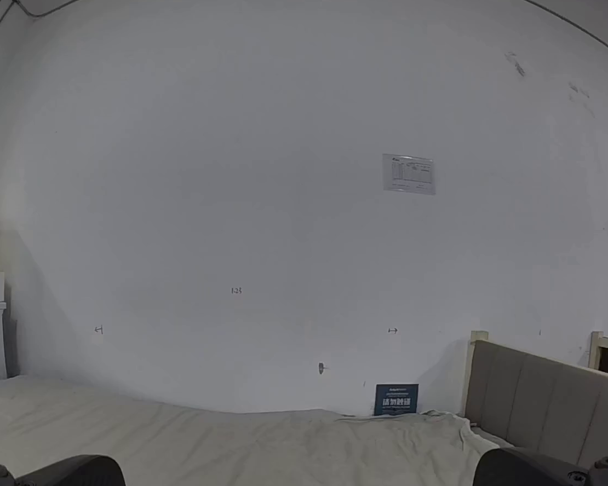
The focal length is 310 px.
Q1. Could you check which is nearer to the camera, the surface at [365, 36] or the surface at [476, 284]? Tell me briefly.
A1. I'd say the surface at [476, 284].

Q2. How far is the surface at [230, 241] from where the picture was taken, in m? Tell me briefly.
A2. About 1.200 meters from the camera.

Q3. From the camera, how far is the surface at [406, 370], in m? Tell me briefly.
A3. Looks like 1.110 meters.

